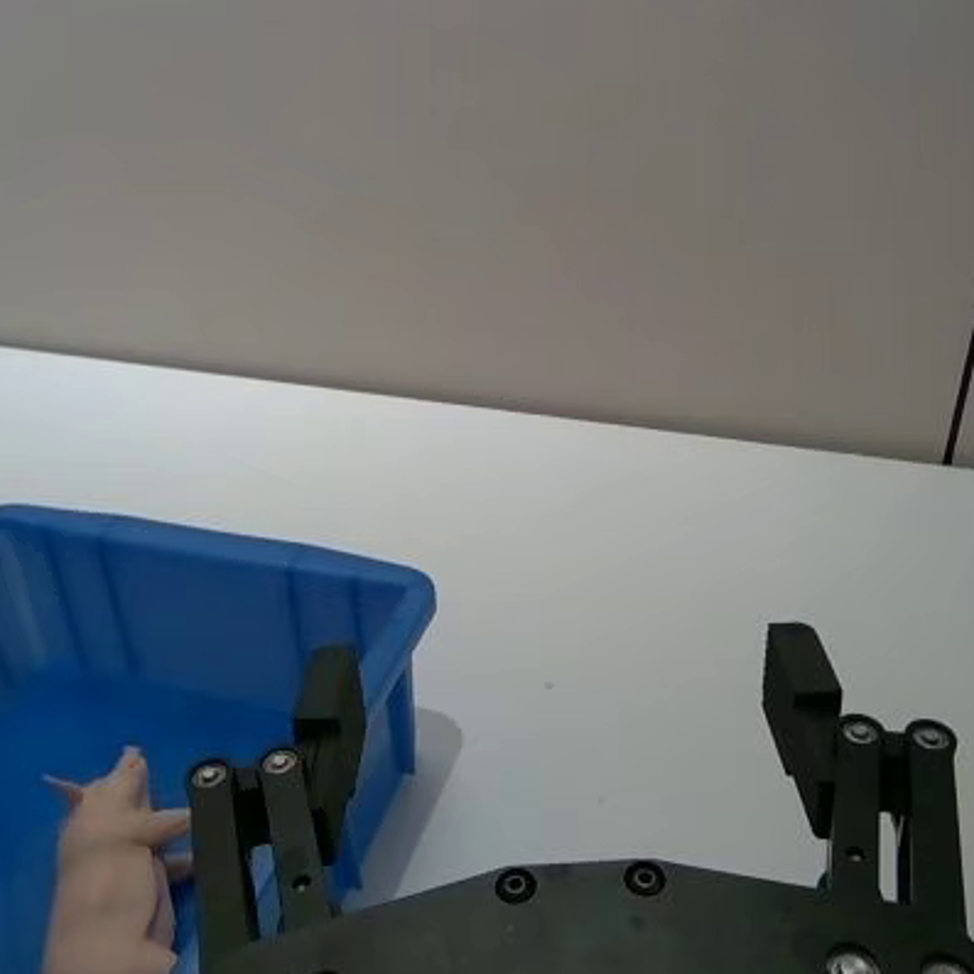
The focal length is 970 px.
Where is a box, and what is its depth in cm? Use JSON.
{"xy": [123, 563], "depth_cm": 34.2}
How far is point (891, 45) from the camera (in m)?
0.44
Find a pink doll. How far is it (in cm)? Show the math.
Pixel: (114, 896)
Edge pixels: (57, 871), (175, 881)
Apparent size = sqrt((175 - 57)^2 + (881 - 871)^2) = 118 px
Real size: about 3.2 cm
Distance from the camera = focal length * real size / apparent size = 970 * 3.2 / 118 = 26.3 cm
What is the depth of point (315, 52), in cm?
50.8
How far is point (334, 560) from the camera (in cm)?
32.6
